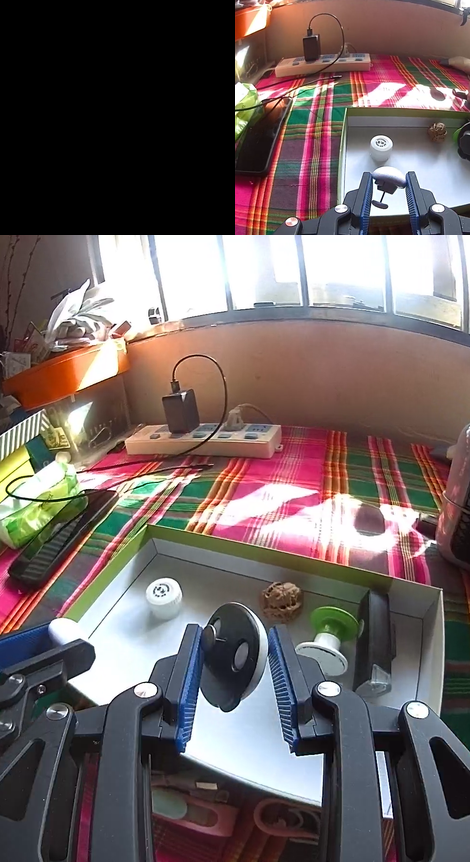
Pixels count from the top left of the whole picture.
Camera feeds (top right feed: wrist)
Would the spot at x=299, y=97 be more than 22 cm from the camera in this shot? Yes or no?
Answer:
Yes
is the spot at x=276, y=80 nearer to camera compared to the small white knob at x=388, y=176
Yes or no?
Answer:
No
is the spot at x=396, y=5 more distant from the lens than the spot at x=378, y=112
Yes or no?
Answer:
Yes
